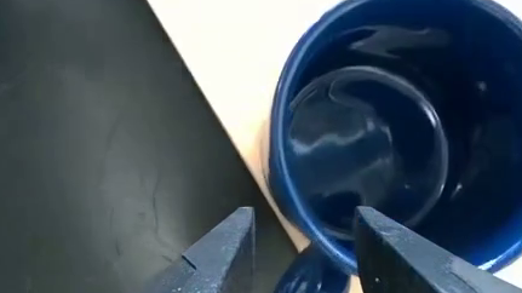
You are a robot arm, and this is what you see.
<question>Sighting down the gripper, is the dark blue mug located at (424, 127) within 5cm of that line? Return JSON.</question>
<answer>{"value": false}</answer>
